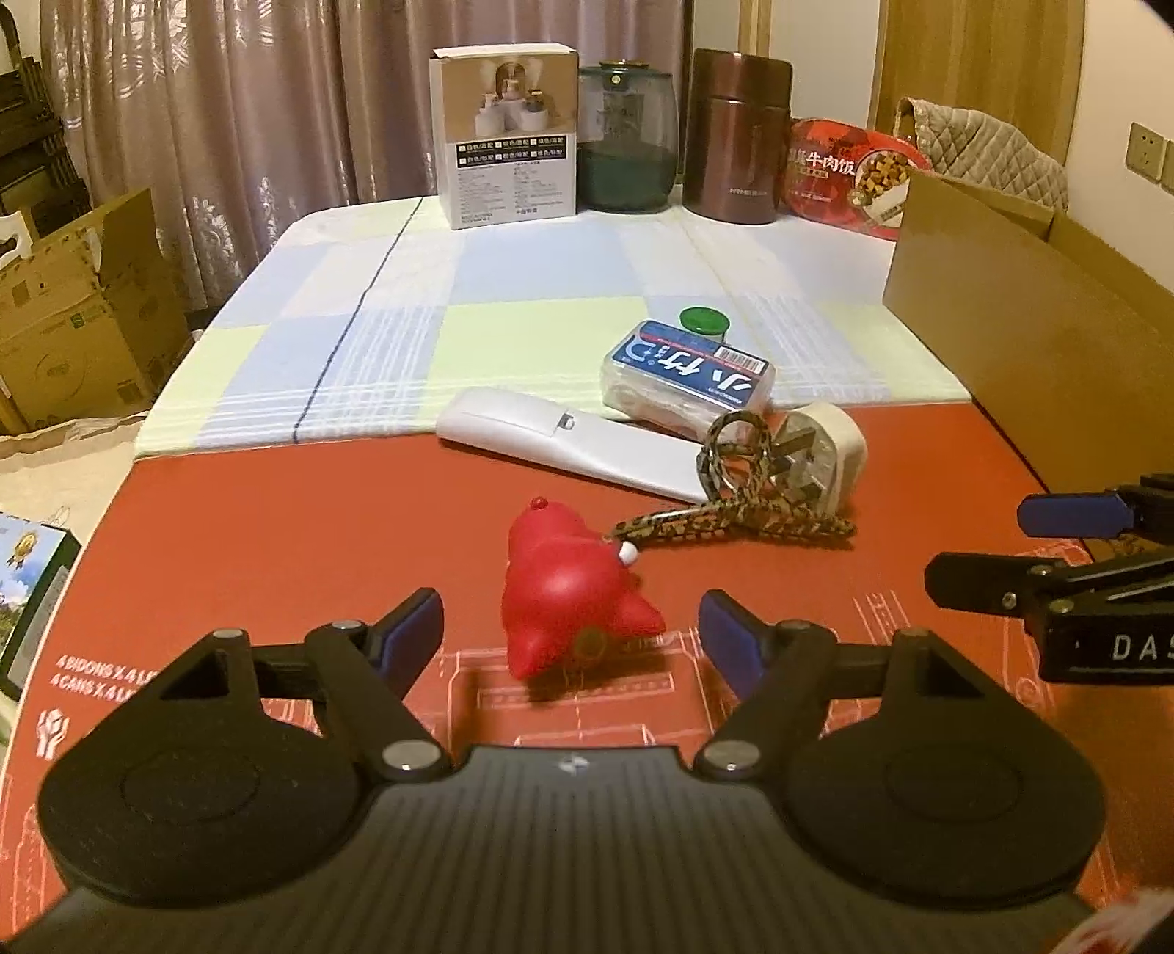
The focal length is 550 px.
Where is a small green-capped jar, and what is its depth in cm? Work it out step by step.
Location: (701, 319)
Opposite edges: (680, 313), (729, 329)
Size in the image = √((729 - 680)² + (329 - 313)²) = 52 px
Physical size ≈ 3.1 cm
Distance from the camera = focal length × physical size / size in the image = 550 × 3.1 / 52 = 32.8 cm
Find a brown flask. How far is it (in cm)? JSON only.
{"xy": [739, 135], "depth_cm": 47.4}
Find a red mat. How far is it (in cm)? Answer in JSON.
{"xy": [295, 526], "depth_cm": 23.9}
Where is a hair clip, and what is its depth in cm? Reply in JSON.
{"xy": [742, 508], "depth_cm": 22.2}
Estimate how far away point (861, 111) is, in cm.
58.0
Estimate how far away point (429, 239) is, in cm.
49.1
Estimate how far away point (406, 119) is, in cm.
113.6
